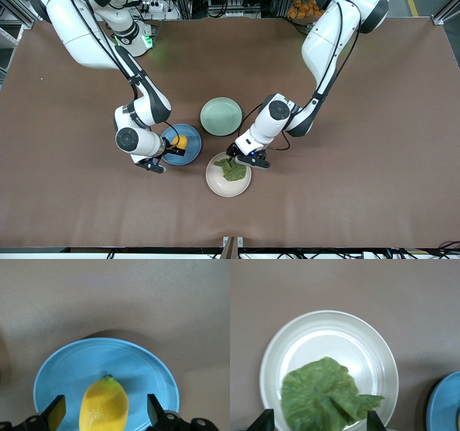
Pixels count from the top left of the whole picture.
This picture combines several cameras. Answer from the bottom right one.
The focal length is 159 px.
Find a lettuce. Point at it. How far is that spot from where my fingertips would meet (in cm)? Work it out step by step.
Where the fingertips would meet: pixel (320, 418), depth ≈ 16.4 cm
Lettuce: pixel (318, 399), depth ≈ 21.6 cm
Ahead = object depth − fingertip depth = 21.6 − 16.4 = 5.2 cm
Right of the fingertips ≈ -0.6 cm
Down from the fingertips ≈ -0.6 cm
Total distance = √(ahead² + right² + down²) = √(5.2² + (-0.6)² + (-0.6)²) = 5.3 cm
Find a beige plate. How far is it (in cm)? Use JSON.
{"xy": [322, 331], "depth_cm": 24.4}
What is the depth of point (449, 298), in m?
0.35
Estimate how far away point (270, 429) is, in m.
0.14
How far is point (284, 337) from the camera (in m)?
0.22
